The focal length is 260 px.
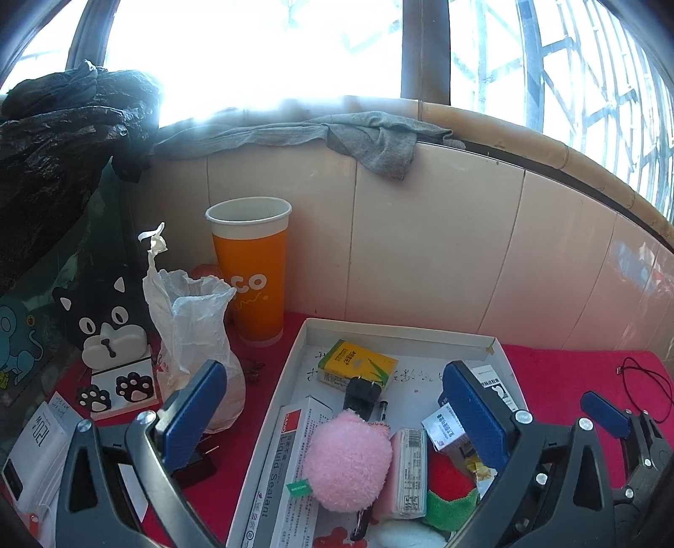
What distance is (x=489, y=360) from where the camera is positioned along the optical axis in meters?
0.289

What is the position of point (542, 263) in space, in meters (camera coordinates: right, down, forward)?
(0.277, -0.029, 0.263)

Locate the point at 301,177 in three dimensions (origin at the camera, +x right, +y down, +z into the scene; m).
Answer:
(-0.038, -0.123, 0.279)

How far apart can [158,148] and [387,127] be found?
1.028ft

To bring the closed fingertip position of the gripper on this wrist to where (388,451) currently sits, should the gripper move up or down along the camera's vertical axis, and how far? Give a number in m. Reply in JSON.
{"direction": "down", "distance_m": 0.086}

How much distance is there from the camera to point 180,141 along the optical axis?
0.268 m

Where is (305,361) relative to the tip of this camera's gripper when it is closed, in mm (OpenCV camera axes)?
(-33, 55, 166)

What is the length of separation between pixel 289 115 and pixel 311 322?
25.1cm

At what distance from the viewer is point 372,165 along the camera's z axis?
0.781ft

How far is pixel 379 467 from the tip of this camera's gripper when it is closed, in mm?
95

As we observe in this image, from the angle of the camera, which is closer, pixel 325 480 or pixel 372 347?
pixel 325 480

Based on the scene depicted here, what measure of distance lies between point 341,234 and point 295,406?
19.7 cm

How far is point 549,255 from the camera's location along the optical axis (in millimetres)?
255

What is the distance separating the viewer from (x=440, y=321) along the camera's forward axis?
33.6 centimetres

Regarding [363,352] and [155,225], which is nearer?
[363,352]

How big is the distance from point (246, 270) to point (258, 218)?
0.075 metres

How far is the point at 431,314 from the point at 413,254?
0.302 feet

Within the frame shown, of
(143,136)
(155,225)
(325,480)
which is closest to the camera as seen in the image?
(325,480)

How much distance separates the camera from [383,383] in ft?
0.783

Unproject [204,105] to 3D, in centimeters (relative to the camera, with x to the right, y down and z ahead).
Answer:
(-23.2, -32.3, 33.9)

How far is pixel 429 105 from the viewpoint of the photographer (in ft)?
0.774

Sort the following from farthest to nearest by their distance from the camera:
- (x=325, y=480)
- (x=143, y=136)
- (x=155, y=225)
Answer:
(x=155, y=225)
(x=143, y=136)
(x=325, y=480)

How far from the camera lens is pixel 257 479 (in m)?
0.148

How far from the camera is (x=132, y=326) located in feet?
0.810

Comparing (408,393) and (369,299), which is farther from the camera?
(369,299)

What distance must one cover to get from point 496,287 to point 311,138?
29.0 centimetres

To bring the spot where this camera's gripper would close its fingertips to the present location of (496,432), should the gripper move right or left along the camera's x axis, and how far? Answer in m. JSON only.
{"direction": "right", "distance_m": 0.050}
